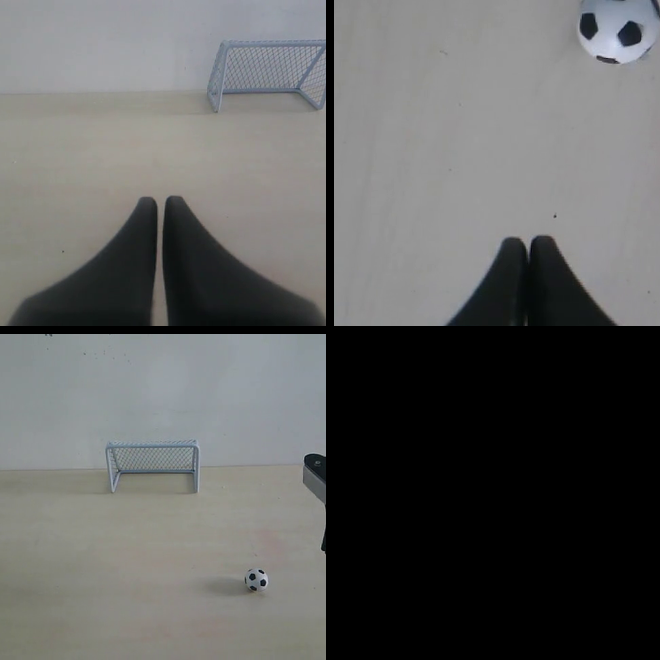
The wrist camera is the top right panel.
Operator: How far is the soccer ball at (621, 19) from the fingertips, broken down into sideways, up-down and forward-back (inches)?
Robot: 1.4 inches to the right, 2.1 inches up, 3.5 inches forward
